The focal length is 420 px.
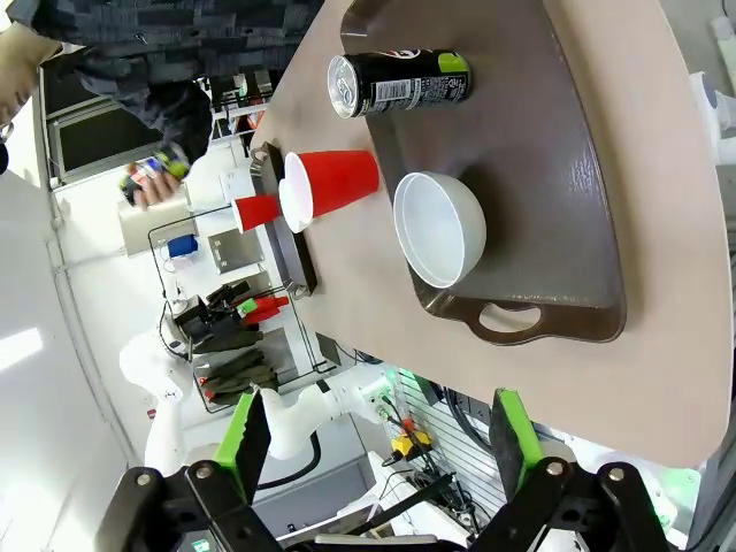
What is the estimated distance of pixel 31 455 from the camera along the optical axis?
1971 mm

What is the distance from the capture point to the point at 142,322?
3.863 metres

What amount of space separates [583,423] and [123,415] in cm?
463.2

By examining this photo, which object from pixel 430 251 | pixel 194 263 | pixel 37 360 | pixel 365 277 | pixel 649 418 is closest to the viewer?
pixel 649 418

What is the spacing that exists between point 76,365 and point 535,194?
165.37 inches

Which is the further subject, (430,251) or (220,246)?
(220,246)

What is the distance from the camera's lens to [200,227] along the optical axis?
407.7cm

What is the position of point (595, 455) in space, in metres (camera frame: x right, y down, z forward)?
(0.321, 0.248, 0.512)

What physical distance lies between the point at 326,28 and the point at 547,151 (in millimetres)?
420

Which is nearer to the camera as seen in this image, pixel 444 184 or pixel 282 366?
pixel 444 184

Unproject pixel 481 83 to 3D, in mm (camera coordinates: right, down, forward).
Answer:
(94, -175, 326)

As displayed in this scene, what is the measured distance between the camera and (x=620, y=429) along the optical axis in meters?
0.308

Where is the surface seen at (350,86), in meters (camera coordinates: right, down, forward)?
(-0.018, -0.152, 0.295)

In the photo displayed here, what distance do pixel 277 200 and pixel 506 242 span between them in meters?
0.784

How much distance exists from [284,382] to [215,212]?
79.15 inches

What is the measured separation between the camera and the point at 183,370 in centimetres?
81.3

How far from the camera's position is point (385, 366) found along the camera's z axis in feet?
3.717

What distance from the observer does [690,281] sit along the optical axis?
8.63 inches

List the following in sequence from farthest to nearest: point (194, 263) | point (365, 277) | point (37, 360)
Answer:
point (194, 263), point (37, 360), point (365, 277)

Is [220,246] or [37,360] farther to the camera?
[220,246]

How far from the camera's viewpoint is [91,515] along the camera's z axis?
7.915 ft

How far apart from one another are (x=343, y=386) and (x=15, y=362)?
2.716 meters

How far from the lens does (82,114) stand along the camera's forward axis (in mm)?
3483
